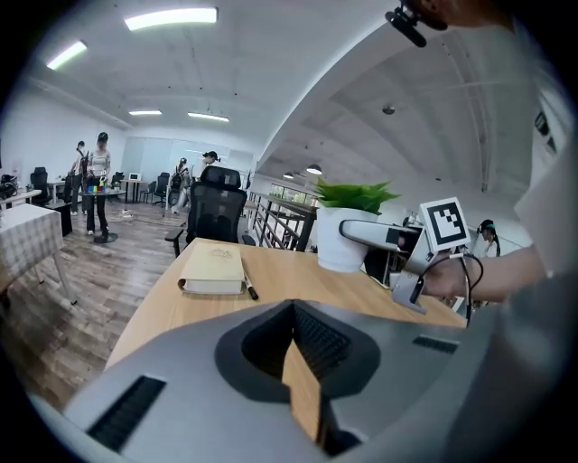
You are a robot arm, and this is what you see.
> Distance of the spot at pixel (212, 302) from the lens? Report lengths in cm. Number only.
27.4
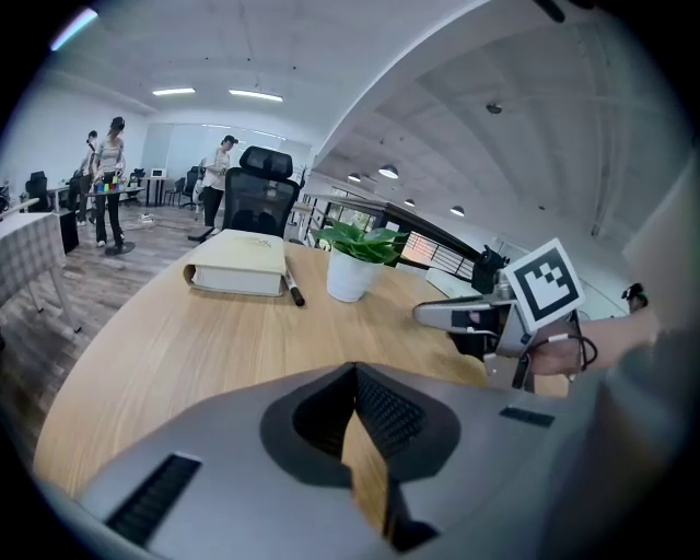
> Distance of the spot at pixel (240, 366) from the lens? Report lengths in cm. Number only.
14.4
